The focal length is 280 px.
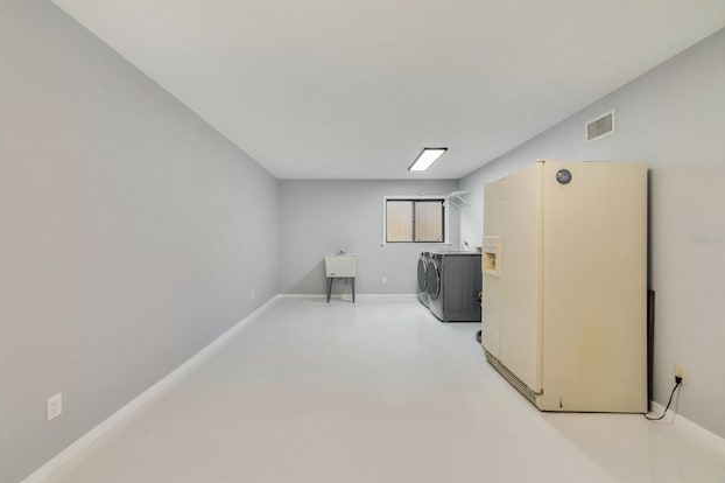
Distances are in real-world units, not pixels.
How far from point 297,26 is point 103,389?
92.5 inches

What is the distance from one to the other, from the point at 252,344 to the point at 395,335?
66.4 inches

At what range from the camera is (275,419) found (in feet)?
6.10

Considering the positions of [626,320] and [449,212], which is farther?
[449,212]

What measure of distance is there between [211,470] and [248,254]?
2.97m

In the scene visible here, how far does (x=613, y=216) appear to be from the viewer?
1965 mm

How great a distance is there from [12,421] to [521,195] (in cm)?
311

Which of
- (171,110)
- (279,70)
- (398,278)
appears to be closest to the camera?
(279,70)

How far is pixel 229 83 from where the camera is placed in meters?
2.07

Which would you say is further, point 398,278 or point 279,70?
point 398,278

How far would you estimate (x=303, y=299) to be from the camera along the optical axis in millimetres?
5507

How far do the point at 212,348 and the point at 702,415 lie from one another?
3770 mm

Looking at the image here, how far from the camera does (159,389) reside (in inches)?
84.9

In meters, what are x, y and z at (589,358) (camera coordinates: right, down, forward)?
(1.55, 0.80, 1.98)

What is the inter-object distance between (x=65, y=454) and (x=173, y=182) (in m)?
1.83

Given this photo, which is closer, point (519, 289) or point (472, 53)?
point (472, 53)

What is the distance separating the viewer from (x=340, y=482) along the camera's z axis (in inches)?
53.8

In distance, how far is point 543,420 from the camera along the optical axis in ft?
6.20

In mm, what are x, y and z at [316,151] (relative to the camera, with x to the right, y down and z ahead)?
(-608, -1191, 3735)

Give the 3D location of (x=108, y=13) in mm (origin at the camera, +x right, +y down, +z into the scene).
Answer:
(-1296, -1165, 1429)

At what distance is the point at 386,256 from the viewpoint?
567 centimetres

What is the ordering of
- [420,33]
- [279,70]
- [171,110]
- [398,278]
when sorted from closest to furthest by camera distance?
[420,33], [279,70], [171,110], [398,278]

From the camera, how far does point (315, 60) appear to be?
1.79 meters
